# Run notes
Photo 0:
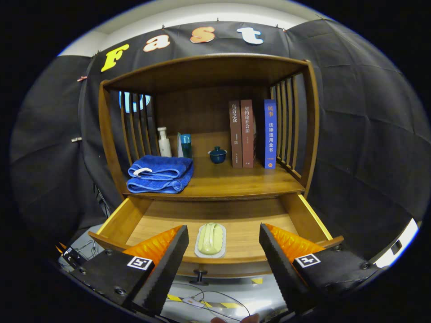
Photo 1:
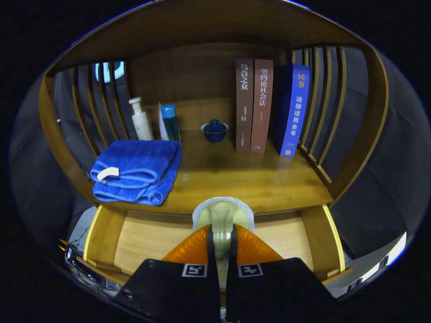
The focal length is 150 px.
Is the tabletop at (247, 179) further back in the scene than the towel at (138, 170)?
yes

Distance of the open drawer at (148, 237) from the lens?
about 29.1 centimetres

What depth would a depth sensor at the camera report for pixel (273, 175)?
about 29.1 centimetres

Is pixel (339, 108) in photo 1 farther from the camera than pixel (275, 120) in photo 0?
no

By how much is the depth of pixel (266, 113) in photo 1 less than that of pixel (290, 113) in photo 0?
10.2 centimetres

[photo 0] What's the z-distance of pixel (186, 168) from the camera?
about 42.8 centimetres

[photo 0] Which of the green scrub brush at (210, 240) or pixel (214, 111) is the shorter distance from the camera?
the green scrub brush at (210, 240)

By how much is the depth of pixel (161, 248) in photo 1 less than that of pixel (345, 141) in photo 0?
30.1 centimetres

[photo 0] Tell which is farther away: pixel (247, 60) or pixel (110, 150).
pixel (110, 150)

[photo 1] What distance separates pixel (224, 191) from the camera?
about 26.7 centimetres

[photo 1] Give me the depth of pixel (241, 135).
about 33.8 centimetres

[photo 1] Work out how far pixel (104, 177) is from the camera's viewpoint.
about 23.2 centimetres

